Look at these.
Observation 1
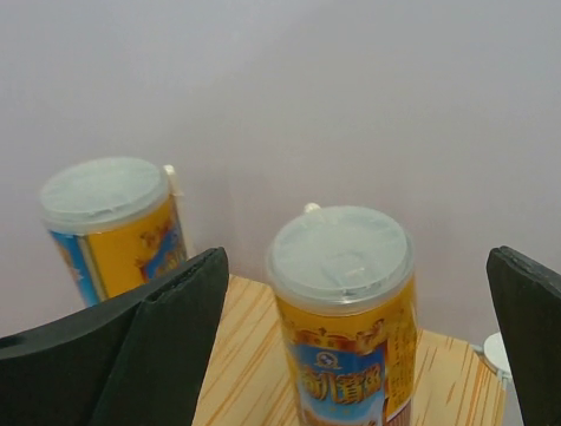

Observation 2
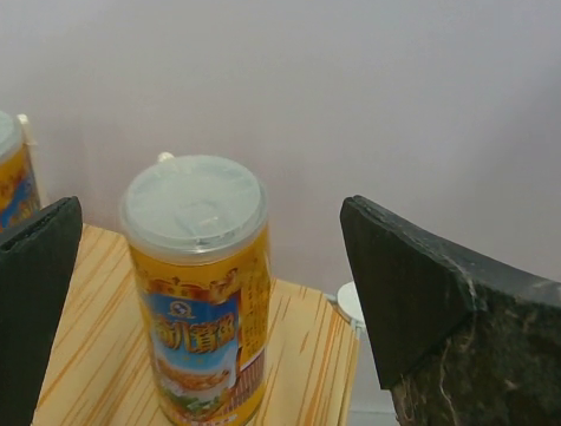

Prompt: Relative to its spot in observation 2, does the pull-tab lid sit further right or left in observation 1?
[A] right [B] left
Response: A

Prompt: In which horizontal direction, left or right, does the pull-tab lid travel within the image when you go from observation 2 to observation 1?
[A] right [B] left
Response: A

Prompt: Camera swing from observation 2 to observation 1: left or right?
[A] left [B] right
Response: A

